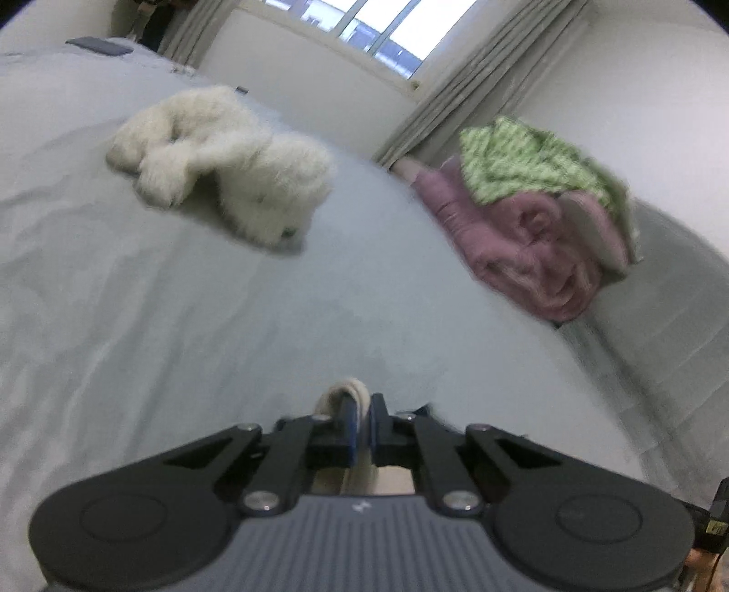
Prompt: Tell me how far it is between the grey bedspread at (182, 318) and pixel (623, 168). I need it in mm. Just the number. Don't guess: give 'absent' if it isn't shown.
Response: 1822

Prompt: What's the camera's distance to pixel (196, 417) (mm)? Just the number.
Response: 169

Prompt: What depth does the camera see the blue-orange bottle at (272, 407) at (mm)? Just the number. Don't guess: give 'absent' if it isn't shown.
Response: absent

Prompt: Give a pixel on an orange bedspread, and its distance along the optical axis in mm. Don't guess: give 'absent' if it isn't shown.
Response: absent

